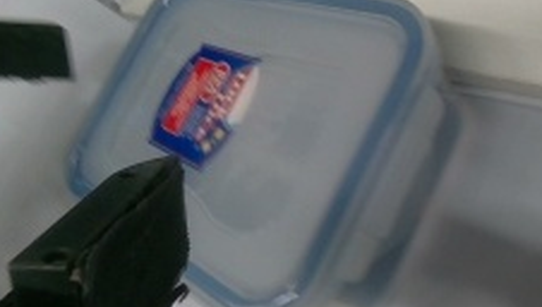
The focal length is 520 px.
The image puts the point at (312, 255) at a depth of 0.120 meters.
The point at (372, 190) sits 0.121 meters from the camera.
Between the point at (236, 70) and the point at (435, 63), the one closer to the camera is the point at (435, 63).
